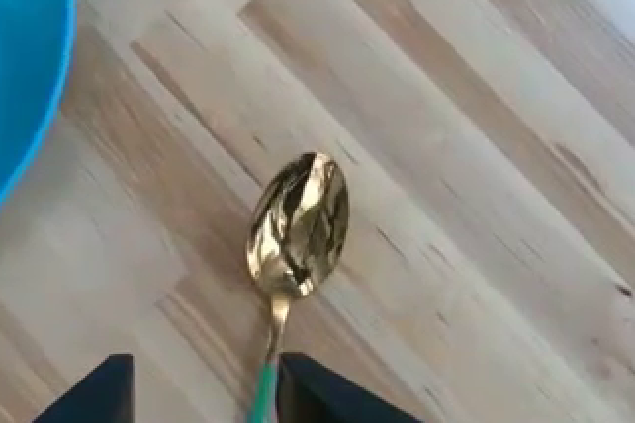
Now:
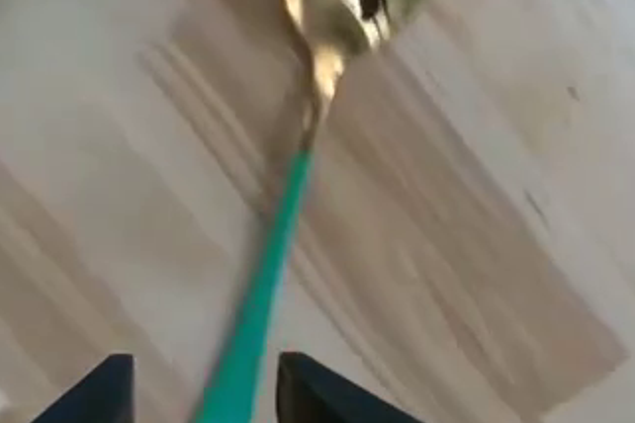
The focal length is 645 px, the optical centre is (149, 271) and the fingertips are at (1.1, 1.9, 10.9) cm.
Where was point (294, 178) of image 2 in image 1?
[264, 380]
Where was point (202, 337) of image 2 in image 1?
out of view
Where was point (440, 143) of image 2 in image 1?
[360, 354]
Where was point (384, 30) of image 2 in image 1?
[315, 281]
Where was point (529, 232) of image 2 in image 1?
[428, 411]
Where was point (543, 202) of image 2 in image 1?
[435, 391]
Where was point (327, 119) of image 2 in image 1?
[283, 339]
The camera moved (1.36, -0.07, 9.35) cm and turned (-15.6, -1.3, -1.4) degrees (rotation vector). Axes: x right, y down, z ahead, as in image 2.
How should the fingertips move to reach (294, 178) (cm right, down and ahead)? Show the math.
Same point in image 1: (264, 380)
Lens distortion: small
With the camera's turn undone = (264, 380) rotated by (15.6, 1.3, 1.4) degrees = (278, 206)
Parallax in y = 206 - 178 = 28 px
Pixels from centre = 206 - 271 = -65 px
Depth = (focal length * move down - pixels from centre * move ahead) / parallax = (645 * (-0.07) - (-65) * 9.35) / 28 = (-45.15 - (-607.75)) / 28 = 562.6 / 28 = 20.1 cm
Right of the camera = (x - centre x) * depth / focal length = (294 - 149) * 20.1 / 645 = 4.5 cm
Down from the camera = (y - centre y) * depth / focal length = (178 - 271) * 20.1 / 645 = -2.9 cm
From the fingertips = (right, down, depth) - fingertips = (4.5, -2.9, 20.1) - (1.1, 1.9, 10.9) = (3.4, -4.8, 9.2) cm
If I closed now, would that point be between the fingertips? no
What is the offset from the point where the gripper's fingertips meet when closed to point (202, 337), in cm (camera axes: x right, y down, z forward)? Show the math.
Same point in image 1: out of view, so can't triangulate
Depth: about 21.2 cm
Right of the camera = (x - centre x) * depth / focal length = (202 - 149) * 21.2 / 645 = 1.7 cm
Down from the camera = (y - centre y) * depth / focal length = (337 - 271) * 21.2 / 645 = 2.2 cm
From the fingertips = (right, down, depth) - fingertips = (1.7, 2.2, 21.2) - (1.1, 1.9, 10.9) = (0.6, 0.3, 10.3) cm
If I closed now, would that point be between the fingertips? no
